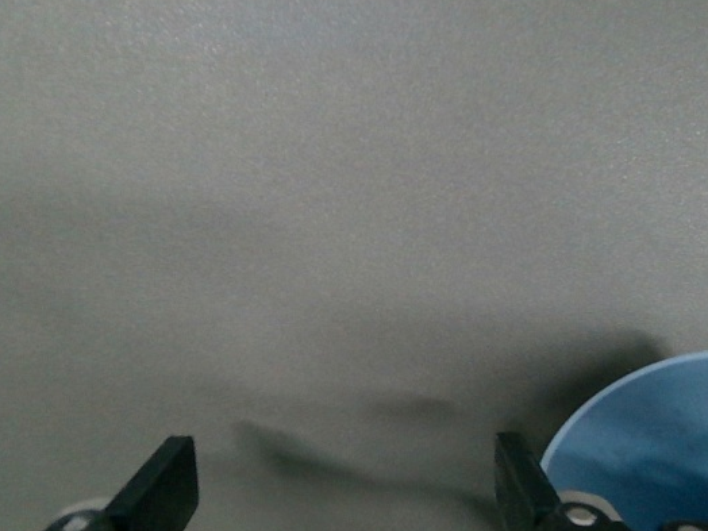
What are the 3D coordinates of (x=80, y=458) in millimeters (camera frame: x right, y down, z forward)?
(-98, 69, 190)

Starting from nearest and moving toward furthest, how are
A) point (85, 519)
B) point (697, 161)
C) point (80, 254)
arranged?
point (85, 519) < point (697, 161) < point (80, 254)

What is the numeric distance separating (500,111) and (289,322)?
0.316ft

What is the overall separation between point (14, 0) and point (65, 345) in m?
0.113

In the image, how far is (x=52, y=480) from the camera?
7.55 inches

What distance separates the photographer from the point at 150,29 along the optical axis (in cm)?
17.0

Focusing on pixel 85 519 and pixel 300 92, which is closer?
pixel 85 519

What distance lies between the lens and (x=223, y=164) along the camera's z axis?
17.3 cm

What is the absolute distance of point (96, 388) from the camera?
18.6cm

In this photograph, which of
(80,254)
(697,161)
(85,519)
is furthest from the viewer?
(80,254)

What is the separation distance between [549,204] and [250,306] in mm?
103

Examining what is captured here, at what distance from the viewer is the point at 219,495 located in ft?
0.612

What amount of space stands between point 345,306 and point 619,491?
108mm

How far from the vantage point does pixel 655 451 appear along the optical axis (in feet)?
0.534

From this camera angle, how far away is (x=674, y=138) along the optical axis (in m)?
0.159

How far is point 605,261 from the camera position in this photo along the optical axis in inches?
6.49

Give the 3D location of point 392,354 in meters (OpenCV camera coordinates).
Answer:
(0.013, 0.030, 0.175)

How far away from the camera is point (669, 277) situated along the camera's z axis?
6.44 inches

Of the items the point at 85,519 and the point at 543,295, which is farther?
the point at 543,295

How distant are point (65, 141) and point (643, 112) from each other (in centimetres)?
18.6

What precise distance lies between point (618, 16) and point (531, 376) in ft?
0.381

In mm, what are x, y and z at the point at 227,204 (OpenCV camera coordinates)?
(-41, -20, 174)
